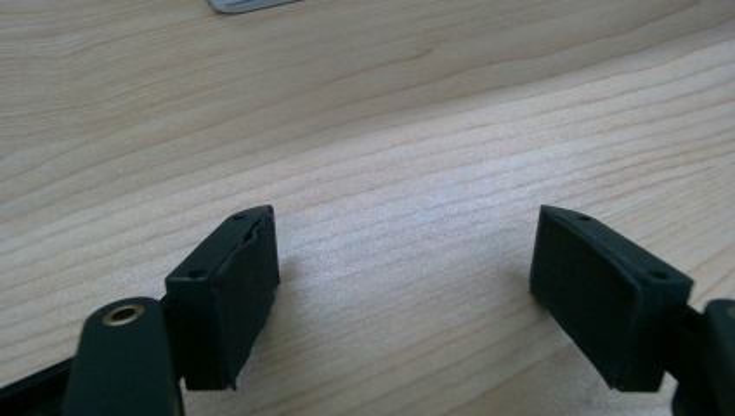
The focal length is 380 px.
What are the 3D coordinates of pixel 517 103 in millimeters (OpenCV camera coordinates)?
(55, -39, 138)

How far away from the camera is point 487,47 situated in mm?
153

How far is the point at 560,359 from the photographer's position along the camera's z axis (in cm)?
9.5

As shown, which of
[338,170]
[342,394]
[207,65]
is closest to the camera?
[342,394]

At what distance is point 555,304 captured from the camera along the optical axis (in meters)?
0.083

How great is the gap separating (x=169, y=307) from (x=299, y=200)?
2.32 inches

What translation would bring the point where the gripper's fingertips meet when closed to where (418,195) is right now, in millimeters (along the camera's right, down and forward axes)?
(6, -12, 5)

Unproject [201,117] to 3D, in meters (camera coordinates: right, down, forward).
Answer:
(-0.060, -0.033, 0.135)

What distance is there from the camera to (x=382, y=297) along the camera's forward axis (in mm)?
103

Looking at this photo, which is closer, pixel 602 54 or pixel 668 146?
pixel 668 146

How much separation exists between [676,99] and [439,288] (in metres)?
0.119

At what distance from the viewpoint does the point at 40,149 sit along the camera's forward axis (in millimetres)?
128

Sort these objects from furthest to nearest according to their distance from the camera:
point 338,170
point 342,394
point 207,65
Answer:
point 207,65 → point 338,170 → point 342,394

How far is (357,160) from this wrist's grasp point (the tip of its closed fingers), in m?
0.029

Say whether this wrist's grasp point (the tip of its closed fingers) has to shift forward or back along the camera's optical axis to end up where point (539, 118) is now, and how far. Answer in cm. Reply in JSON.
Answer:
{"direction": "forward", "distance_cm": 2.1}

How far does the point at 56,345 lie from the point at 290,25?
0.457ft

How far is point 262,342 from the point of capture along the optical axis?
0.097 m

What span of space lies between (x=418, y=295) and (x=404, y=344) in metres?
0.013

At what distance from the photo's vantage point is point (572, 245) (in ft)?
0.246

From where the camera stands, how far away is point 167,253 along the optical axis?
0.359ft

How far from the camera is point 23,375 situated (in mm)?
93

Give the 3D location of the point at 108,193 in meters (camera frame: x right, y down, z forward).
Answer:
(-0.083, -0.005, 0.120)

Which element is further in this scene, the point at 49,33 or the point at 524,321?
the point at 49,33

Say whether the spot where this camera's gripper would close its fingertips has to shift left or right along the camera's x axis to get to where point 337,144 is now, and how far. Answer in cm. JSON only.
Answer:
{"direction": "left", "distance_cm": 2.0}

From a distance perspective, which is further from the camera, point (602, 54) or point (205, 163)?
point (602, 54)
